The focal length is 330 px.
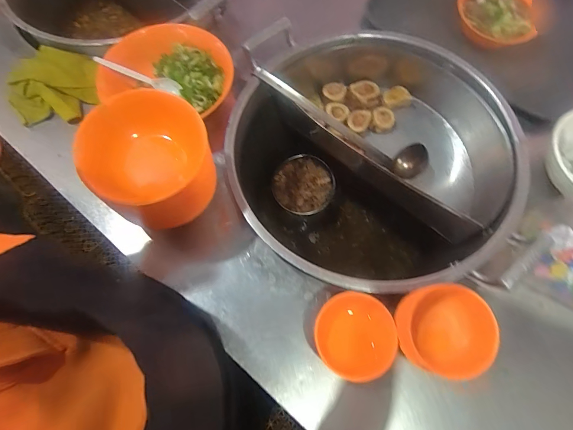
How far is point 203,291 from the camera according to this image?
0.492 metres

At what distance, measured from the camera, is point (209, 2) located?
59.9 cm

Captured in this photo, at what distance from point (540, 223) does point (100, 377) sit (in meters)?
0.610

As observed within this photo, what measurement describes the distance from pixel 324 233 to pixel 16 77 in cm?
69.9

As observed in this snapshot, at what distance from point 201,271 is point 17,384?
1.022 feet

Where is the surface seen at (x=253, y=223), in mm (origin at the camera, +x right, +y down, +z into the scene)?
(-49, 12, 490)

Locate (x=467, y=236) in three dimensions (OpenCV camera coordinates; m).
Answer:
(0.314, 0.037, 0.576)

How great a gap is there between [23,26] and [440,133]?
0.834 meters

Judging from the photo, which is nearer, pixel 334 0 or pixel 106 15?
pixel 334 0

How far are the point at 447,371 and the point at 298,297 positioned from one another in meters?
0.213

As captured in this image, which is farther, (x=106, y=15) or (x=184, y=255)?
(x=106, y=15)

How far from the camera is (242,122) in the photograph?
576 mm

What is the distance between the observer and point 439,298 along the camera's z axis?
0.428 metres

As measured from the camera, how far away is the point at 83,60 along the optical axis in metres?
0.636

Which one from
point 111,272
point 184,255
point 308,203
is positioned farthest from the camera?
point 308,203

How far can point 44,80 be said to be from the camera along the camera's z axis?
609mm

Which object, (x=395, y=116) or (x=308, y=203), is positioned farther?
(x=308, y=203)

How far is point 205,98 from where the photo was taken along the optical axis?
1.853ft

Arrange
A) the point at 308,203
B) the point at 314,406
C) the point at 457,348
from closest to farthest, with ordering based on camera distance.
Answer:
the point at 457,348 < the point at 314,406 < the point at 308,203

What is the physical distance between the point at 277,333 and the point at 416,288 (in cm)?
20.6

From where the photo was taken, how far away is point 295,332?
1.587 feet

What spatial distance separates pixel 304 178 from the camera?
2.614 ft

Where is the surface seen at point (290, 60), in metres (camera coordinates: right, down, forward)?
(0.008, -0.285, 0.613)
